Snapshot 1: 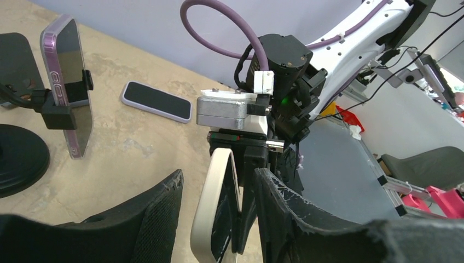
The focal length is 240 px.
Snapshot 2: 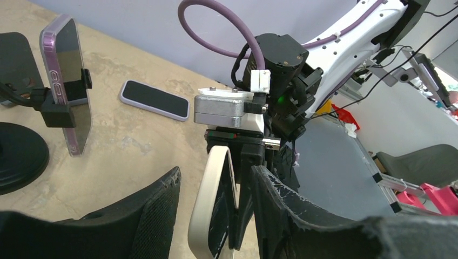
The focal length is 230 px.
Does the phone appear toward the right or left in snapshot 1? Left.
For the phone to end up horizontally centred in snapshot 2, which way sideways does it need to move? Right.
